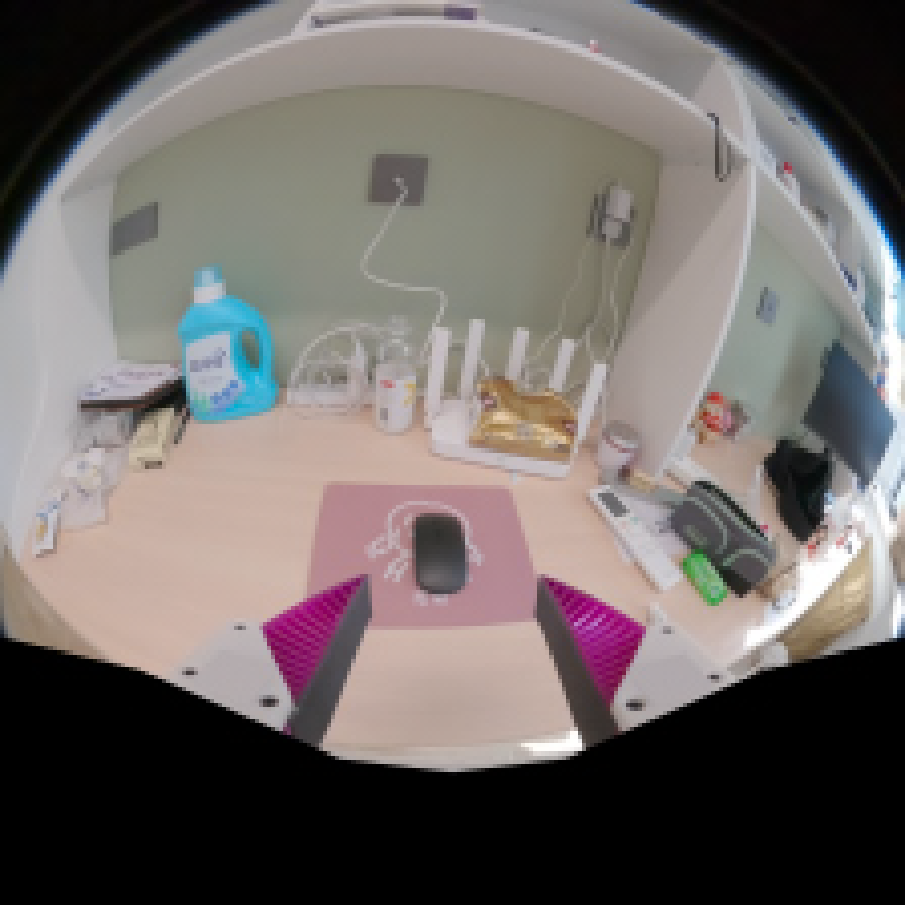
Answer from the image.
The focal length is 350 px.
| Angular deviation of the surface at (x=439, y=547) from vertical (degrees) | 86 deg |
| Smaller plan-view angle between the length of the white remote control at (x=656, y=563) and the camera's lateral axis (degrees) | 63 deg |
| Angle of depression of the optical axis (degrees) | 38 deg |
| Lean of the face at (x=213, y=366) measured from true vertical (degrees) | 3 deg |
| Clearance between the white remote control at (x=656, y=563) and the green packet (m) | 0.021m |
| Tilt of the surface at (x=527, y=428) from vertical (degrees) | 43 deg |
